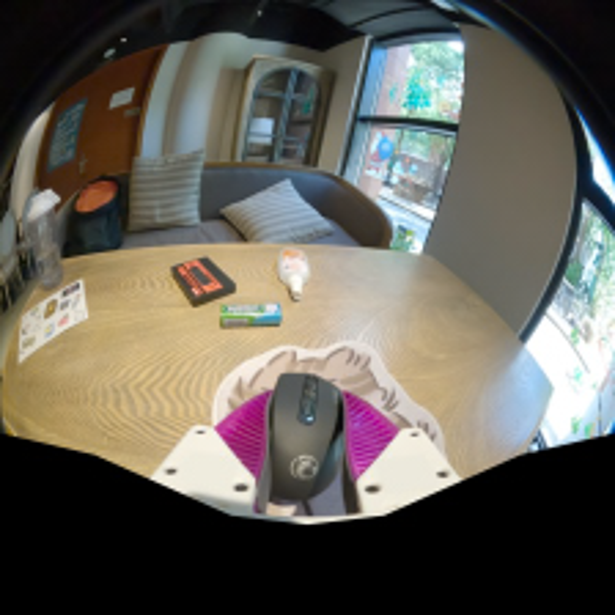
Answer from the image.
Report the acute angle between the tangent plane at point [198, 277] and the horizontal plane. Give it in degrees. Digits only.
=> 1
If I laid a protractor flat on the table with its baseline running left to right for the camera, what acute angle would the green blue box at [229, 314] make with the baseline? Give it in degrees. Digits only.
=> 14
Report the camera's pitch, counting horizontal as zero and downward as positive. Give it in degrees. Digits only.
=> 37
